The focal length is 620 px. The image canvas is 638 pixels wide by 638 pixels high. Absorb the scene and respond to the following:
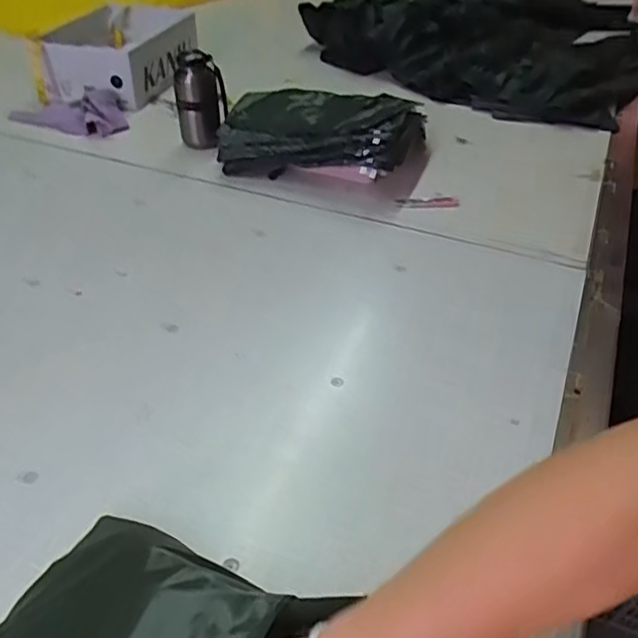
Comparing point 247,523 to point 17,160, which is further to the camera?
point 17,160

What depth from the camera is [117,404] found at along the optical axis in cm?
66.8

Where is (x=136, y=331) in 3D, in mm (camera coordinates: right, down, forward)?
(-226, 15, 767)

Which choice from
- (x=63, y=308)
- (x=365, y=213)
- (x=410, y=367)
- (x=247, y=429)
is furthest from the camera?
(x=365, y=213)

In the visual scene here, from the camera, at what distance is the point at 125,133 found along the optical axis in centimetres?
120.0

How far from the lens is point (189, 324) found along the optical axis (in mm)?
775

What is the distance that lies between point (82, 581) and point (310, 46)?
1.53 metres

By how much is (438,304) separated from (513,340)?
109 mm

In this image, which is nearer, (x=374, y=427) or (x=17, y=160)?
(x=374, y=427)

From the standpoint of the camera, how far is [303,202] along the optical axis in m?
1.04

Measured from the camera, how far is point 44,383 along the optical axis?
2.245 ft

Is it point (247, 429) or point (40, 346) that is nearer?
point (247, 429)

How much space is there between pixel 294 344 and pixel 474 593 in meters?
0.45

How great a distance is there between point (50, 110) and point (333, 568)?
110.8 centimetres

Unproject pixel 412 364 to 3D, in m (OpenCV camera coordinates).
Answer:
(0.109, 0.053, 0.721)

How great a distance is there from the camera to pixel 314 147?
1.00 m

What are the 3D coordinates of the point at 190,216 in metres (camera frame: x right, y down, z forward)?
(-0.202, -0.162, 0.977)

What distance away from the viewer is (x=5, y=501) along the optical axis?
57.8 centimetres

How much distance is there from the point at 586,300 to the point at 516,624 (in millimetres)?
596

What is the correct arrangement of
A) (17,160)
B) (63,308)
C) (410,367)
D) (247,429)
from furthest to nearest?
(17,160), (63,308), (410,367), (247,429)

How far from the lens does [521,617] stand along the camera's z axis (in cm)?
31.7

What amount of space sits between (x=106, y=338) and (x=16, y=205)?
37.5cm

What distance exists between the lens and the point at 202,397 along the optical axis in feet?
2.22
